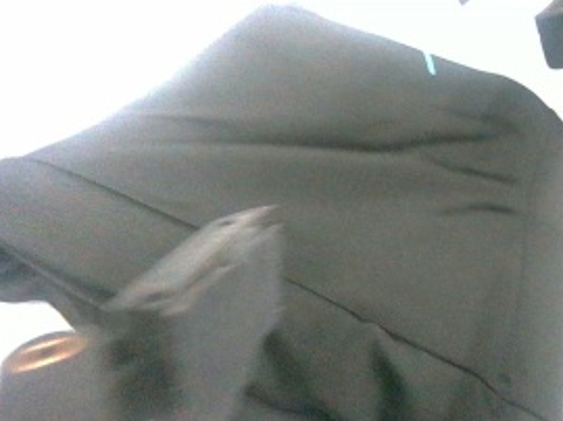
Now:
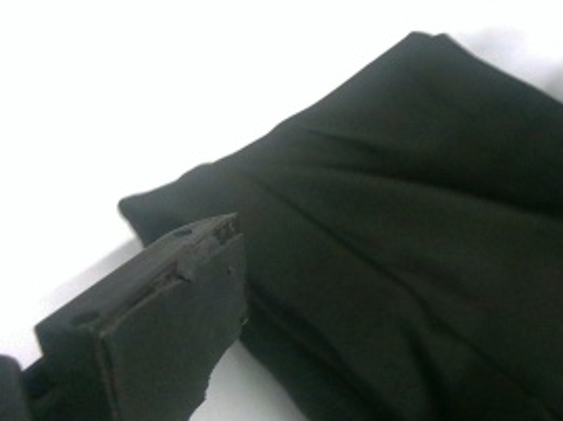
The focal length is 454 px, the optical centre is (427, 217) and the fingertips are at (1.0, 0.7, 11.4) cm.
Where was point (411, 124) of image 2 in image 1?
[257, 91]
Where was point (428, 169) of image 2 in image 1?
[268, 131]
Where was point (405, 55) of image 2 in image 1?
[251, 27]
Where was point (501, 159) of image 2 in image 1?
[352, 110]
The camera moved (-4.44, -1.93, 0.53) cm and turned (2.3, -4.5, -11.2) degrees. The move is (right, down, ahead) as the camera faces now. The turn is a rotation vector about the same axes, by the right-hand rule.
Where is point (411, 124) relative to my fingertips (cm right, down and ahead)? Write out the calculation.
Same point in image 1: (257, 91)
Lens distortion: small
Without the rotation = (257, 91) rotated by (-2.3, 4.5, 11.2) degrees = (323, 87)
Disparity in x = 323 - 411 = -88 px
Pixels from centre = 323 - 427 = -104 px
Depth = (focal length · move right - pixels from centre · move ahead) / disparity = (454 · (-4.44) - (-104) · 0.53) / (-88) = (-2015.76 - (-55.12)) / (-88) = -1960.64 / (-88) = 22.3 cm
Right of the camera = (x - centre x) · depth / focal length = (411 - 427) · 22.3 / 454 = -0.8 cm
Down from the camera = (y - centre y) · depth / focal length = (124 - 217) · 22.3 / 454 = -4.6 cm
From the fingertips = (right, down, depth) - fingertips = (-0.8, -4.6, 22.3) - (1.0, 0.7, 11.4) = (-1.8, -5.3, 10.9) cm
Would the fingertips close on that exact spot? no
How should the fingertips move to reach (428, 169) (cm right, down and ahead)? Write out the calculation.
Same point in image 1: (268, 131)
Lens distortion: small
Without the rotation = (268, 131) rotated by (-2.3, 4.5, 11.2) degrees = (325, 126)
Disparity in x = 325 - 428 = -103 px
Pixels from centre = 325 - 427 = -102 px
Depth = (focal length · move right - pixels from centre · move ahead) / disparity = (454 · (-4.44) - (-102) · 0.53) / (-103) = (-2015.76 - (-54.06)) / (-103) = -1961.7 / (-103) = 19.0 cm
Right of the camera = (x - centre x) · depth / focal length = (428 - 427) · 19.0 / 454 = 0.0 cm
Down from the camera = (y - centre y) · depth / focal length = (169 - 217) · 19.0 / 454 = -2.0 cm
From the fingertips = (right, down, depth) - fingertips = (0.0, -2.0, 19.0) - (1.0, 0.7, 11.4) = (-1.0, -2.7, 7.6) cm
Would the fingertips close on that exact spot? no
